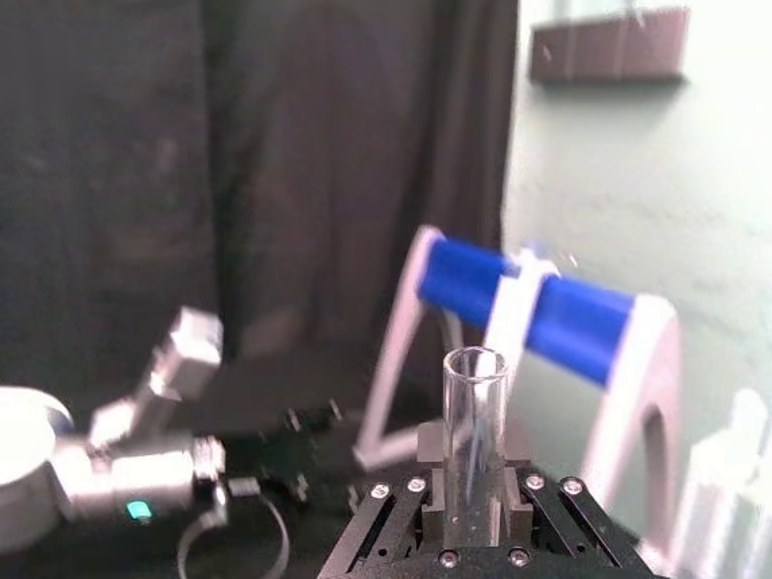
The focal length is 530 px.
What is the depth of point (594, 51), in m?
0.78
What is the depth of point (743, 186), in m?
0.68
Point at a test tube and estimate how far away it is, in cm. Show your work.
Pixel: (477, 399)
Endpoints: (443, 447), (503, 447)
Apparent span = 503 - 443 = 60 px
Real span ≈ 1.5 cm
Depth = focal length * real span / apparent span = 530 * 1.5 / 60 = 13.2 cm
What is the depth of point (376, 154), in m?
0.85
